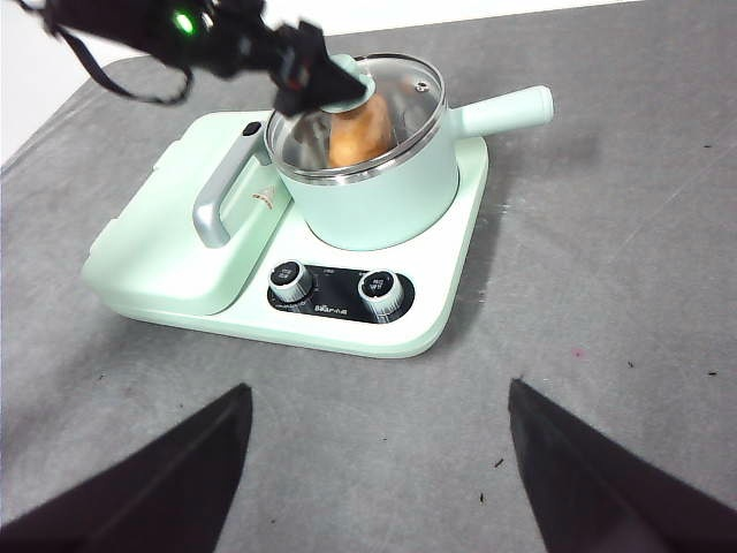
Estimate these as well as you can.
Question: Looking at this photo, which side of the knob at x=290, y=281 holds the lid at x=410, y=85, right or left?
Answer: right

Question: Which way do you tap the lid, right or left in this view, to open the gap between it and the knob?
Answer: right

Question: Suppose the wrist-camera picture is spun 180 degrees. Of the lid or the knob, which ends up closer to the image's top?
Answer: the knob

